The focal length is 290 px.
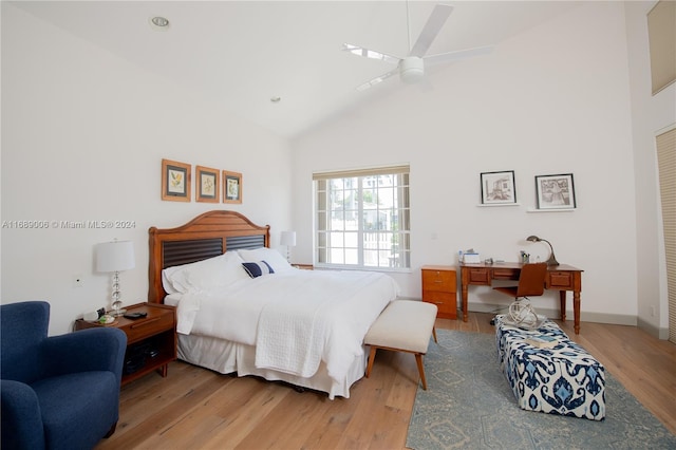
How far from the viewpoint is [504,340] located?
7.91 ft

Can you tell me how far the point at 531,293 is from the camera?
3504mm

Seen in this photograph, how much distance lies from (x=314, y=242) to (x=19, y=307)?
156 inches

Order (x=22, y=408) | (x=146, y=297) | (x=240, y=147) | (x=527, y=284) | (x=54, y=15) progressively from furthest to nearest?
(x=240, y=147) > (x=527, y=284) > (x=146, y=297) > (x=54, y=15) > (x=22, y=408)

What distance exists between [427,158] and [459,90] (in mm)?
1107

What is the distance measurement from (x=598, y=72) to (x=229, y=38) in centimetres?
448

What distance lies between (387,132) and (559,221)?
279 cm

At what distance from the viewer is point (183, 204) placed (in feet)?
11.0

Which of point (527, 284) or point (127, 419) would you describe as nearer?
point (127, 419)

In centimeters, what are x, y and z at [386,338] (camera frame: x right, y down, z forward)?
(38, 91, 231)

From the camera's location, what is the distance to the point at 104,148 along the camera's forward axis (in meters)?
2.57

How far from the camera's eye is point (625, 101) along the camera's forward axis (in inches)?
142

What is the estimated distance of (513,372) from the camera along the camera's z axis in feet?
7.04

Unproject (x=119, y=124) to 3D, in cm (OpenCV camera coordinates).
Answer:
(-203, -94, 269)

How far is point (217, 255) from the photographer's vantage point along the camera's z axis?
365 cm

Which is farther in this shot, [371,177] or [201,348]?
[371,177]

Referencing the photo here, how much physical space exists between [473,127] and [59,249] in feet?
16.3

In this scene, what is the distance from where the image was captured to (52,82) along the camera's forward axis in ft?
7.34

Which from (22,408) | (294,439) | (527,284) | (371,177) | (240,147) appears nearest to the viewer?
(22,408)

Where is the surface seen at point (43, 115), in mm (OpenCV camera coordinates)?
(-2233, -830, 2193)

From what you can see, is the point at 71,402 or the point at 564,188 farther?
the point at 564,188

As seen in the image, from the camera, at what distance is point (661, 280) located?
313 centimetres

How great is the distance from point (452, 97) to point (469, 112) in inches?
13.9
